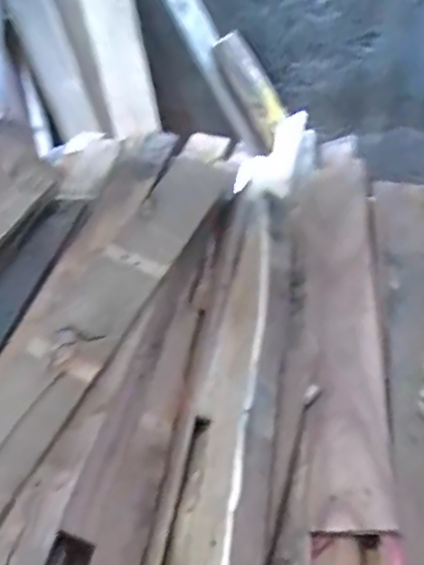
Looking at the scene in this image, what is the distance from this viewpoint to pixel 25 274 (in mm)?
1074

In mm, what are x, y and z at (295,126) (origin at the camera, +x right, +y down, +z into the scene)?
(219, -411, 1435)

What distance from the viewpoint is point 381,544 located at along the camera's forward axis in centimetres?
70.7

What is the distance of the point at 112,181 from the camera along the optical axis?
1271mm

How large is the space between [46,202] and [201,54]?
1.04 m

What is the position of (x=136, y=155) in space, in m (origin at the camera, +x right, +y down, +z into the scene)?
(-0.178, -0.301, 1.303)

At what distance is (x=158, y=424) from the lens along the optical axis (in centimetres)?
94.9

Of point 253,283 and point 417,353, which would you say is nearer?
point 417,353

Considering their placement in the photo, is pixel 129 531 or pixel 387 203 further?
pixel 387 203

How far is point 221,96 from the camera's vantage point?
2004mm

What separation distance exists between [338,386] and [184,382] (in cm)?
30.1

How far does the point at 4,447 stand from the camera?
832mm

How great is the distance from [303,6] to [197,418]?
1.50m

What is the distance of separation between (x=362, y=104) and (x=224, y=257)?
108.1 centimetres

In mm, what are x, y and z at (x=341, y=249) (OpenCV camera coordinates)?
(260, -65, 1089)

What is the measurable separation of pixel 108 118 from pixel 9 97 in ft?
1.34

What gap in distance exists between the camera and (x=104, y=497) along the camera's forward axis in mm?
841

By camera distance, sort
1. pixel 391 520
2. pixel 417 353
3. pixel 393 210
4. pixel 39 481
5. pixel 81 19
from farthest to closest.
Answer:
pixel 81 19 > pixel 393 210 > pixel 417 353 > pixel 39 481 > pixel 391 520

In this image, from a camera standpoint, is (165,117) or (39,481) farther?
(165,117)

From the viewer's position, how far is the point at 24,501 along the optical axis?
790 mm

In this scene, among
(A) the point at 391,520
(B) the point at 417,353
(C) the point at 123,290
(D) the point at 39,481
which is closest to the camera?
(A) the point at 391,520

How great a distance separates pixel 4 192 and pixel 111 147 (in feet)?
1.26

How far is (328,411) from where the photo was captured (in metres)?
0.85
